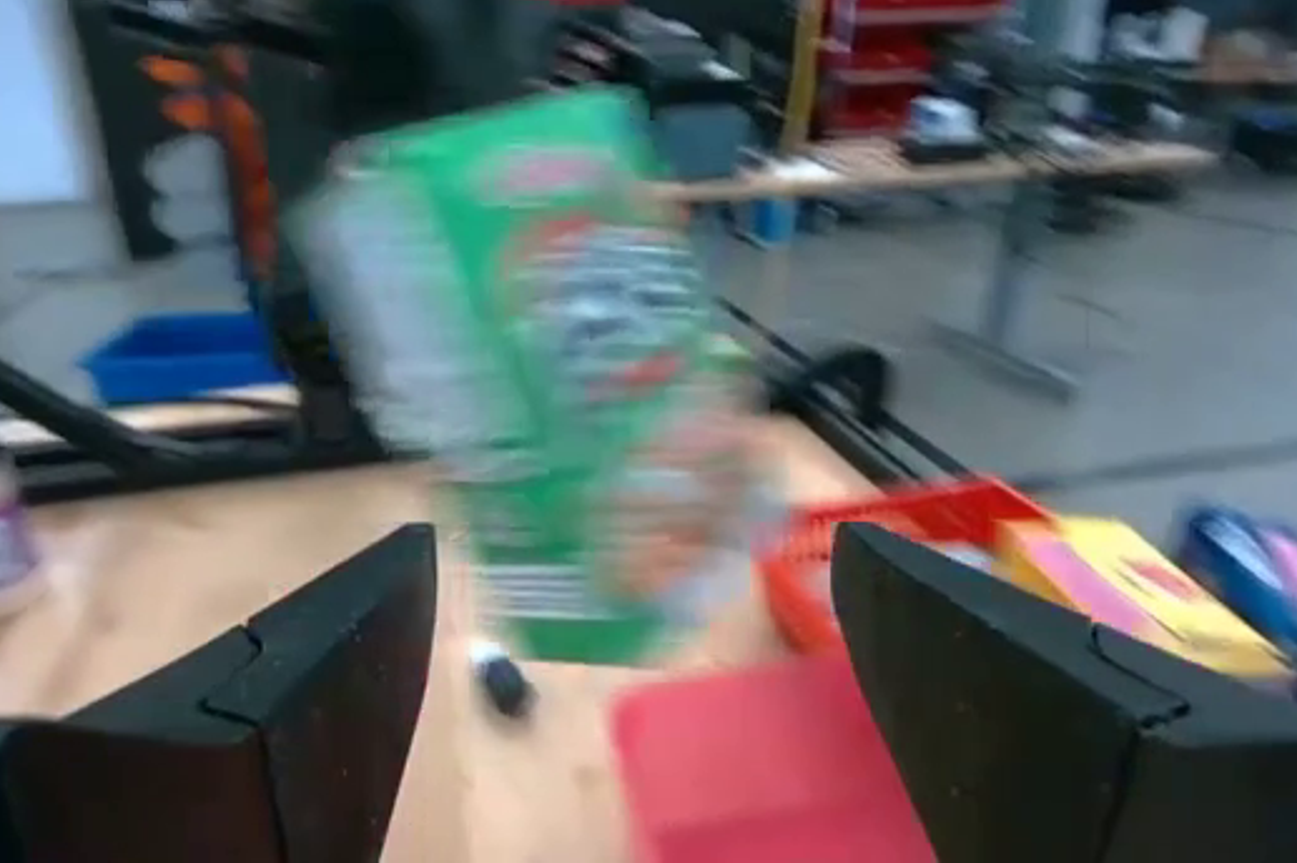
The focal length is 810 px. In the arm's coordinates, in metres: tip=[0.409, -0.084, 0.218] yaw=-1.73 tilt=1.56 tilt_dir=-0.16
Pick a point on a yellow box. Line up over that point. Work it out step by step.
Yellow box: pixel (1077, 560)
Going straight down, the gripper lands: below the image
Offset right in the image ~ 0.156 m
Offset up in the image ~ 0.129 m
Image right, in the arm's axes = (cos(yaw), sin(yaw)) = (cos(-1.73), sin(-1.73)) = (-0.159, -0.987)
Image up, in the arm's axes = (-sin(yaw), cos(yaw)) = (0.987, -0.159)
Move = offset right * image right + offset up * image up = 0.156 * (-0.159, -0.987) + 0.129 * (0.987, -0.159) = (0.103, -0.174) m
New position = tip + move = (0.409, -0.084) + (0.103, -0.174) = (0.512, -0.258) m
Length of the move = sqrt(0.103**2 + (-0.174)**2) = 0.202 m
Lined up before the move (within 0.02 m)? 0.202 >= 0.02, so no
